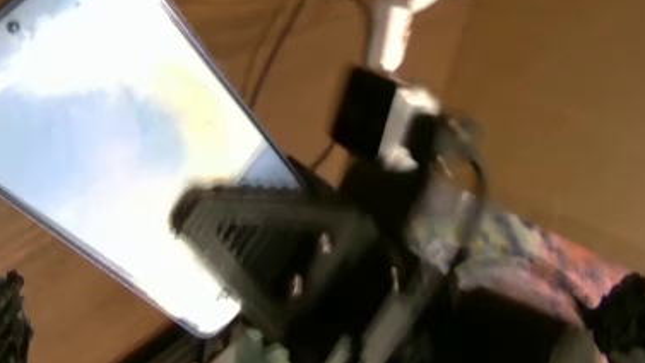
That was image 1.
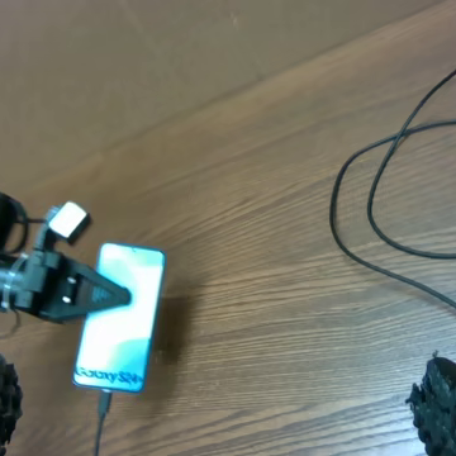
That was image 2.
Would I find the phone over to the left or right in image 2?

left

